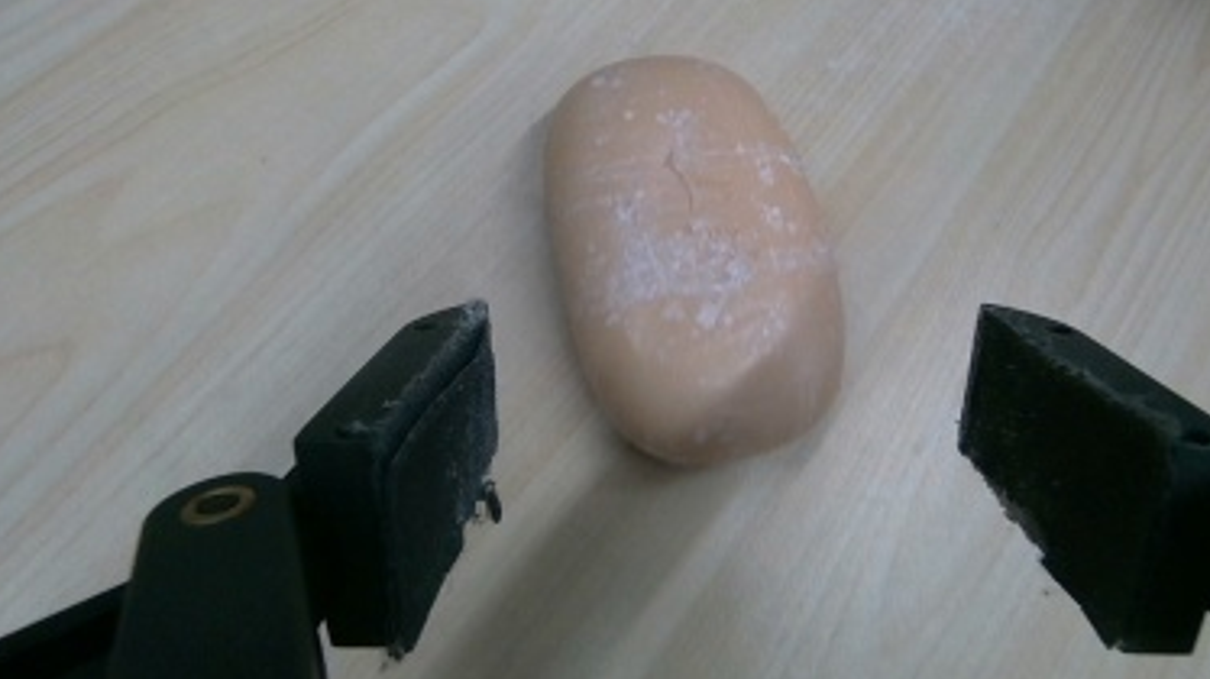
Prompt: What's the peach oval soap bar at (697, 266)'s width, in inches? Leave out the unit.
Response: 2.2

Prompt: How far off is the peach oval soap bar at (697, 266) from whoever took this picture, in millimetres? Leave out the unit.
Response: 133

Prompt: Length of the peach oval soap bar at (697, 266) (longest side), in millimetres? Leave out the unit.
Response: 86

